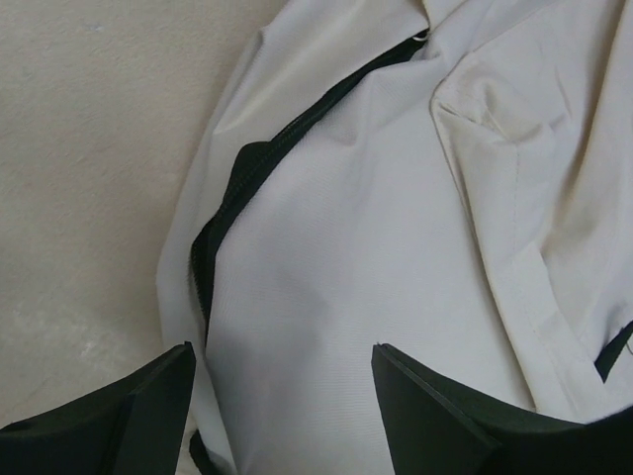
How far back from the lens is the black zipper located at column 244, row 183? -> 13.5 cm.
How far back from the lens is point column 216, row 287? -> 13.2 cm.
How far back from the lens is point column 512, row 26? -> 22.1 cm.
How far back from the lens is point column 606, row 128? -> 24.7 cm.
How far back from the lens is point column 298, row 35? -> 17.0 cm.
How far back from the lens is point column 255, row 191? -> 13.5 cm.
